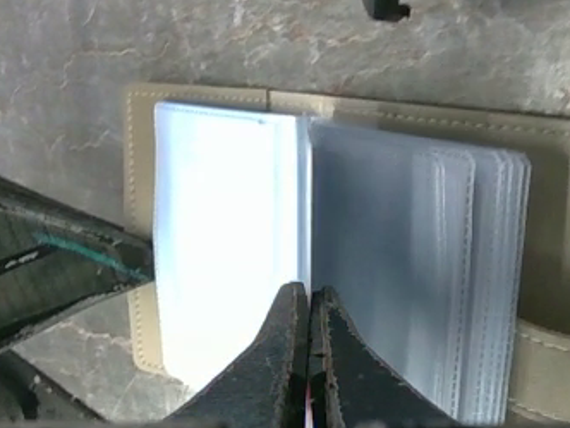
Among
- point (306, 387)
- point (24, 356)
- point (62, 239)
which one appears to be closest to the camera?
point (306, 387)

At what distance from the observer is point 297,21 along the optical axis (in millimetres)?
190

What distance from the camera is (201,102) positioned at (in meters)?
0.222

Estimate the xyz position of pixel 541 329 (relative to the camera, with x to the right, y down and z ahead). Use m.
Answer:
(0.056, 0.025, 0.144)

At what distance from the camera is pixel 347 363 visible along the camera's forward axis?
9.9cm

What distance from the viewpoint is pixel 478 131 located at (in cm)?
15.6

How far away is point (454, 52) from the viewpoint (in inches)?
6.25

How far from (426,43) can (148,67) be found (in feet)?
0.368

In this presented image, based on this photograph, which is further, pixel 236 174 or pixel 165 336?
pixel 165 336

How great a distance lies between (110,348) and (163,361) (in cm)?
5.7

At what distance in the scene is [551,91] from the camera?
0.144m

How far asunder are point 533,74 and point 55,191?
0.217m

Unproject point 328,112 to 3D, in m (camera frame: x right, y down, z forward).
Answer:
(0.012, -0.028, 0.186)

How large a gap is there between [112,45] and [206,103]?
0.182 feet

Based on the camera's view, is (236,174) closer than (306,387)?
No

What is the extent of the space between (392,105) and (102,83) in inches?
5.20

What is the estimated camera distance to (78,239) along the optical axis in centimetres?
22.4

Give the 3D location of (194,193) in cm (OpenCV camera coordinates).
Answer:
(-2.8, -0.6, 20.9)

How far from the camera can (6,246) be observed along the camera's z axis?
21.6 cm

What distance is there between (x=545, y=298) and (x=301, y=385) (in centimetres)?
7.9

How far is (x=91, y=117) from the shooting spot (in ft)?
0.879

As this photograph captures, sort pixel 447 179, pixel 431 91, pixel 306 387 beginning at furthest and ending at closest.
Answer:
pixel 431 91, pixel 447 179, pixel 306 387

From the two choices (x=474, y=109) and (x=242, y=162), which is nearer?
(x=474, y=109)
